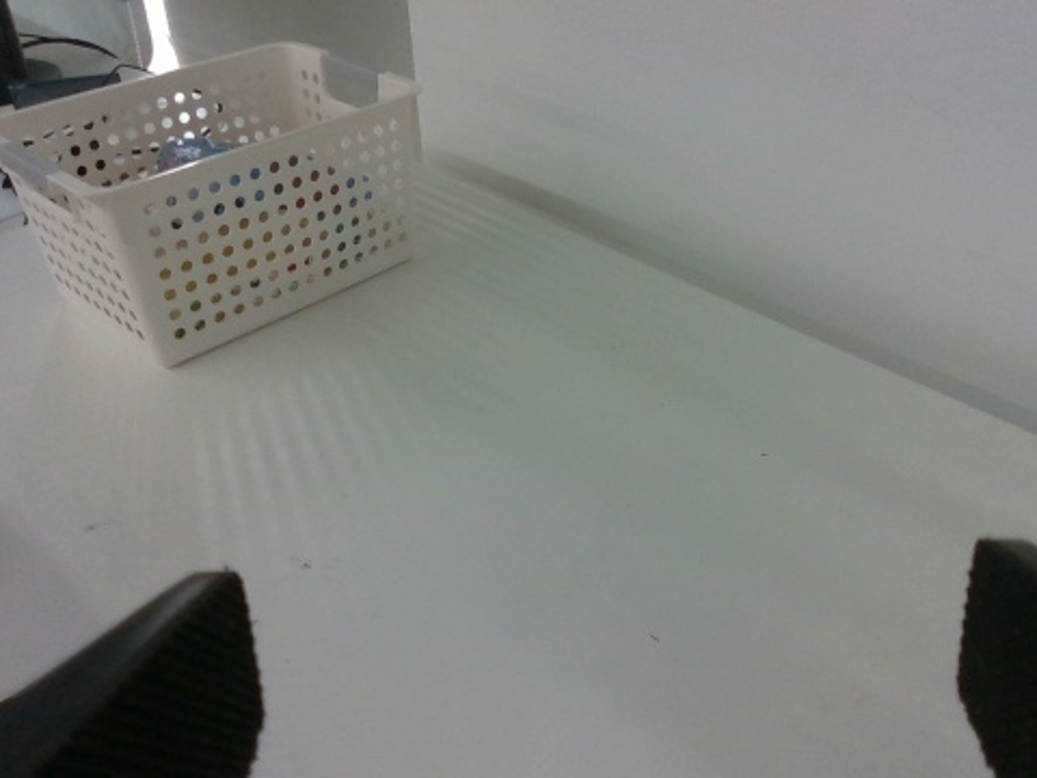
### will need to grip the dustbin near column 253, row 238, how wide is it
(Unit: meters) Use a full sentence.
From the image, the width of the dustbin near column 253, row 238 is estimated at 0.294 m.

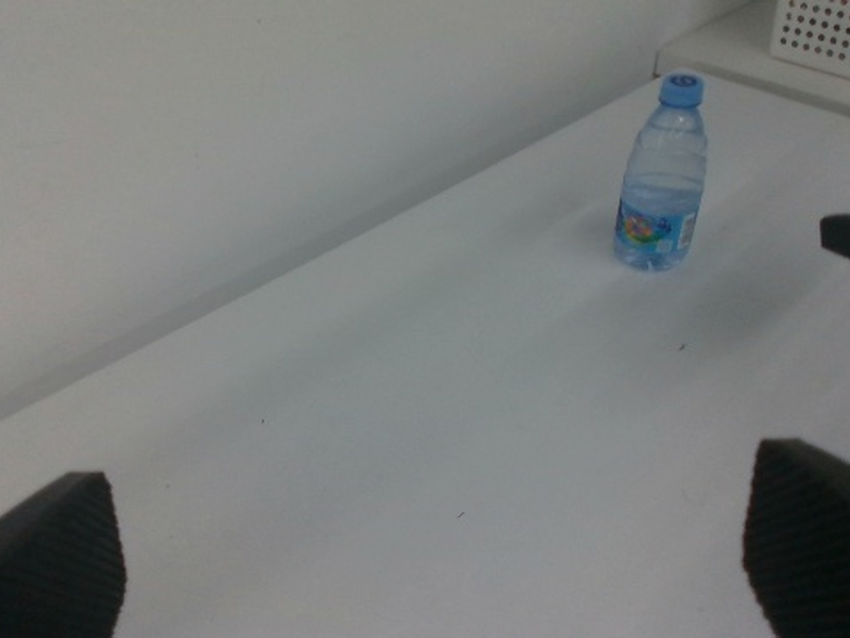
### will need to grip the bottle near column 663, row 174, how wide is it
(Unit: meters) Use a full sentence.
From the image, the width of the bottle near column 663, row 174 is estimated at 0.062 m.

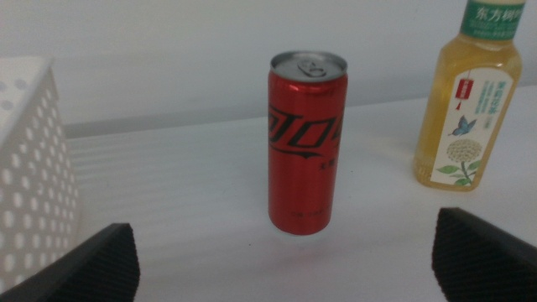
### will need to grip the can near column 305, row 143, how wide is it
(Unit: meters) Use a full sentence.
From the image, the width of the can near column 305, row 143 is estimated at 0.053 m.

